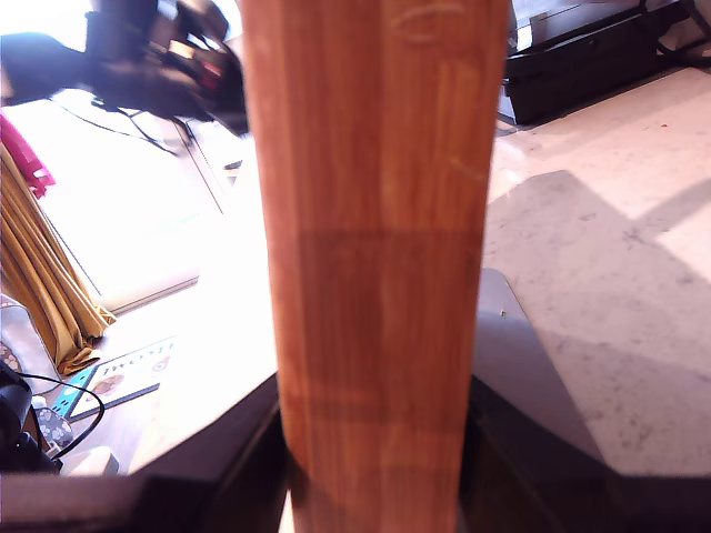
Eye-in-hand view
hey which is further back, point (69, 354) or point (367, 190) Point (69, 354).
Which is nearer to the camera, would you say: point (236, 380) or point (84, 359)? Point (236, 380).
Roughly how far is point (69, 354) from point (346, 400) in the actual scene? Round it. 2.92 m.
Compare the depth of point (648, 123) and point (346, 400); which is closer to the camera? Point (346, 400).
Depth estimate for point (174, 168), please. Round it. 2.79 m.
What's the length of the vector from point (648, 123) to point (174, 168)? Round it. 2.67 m.
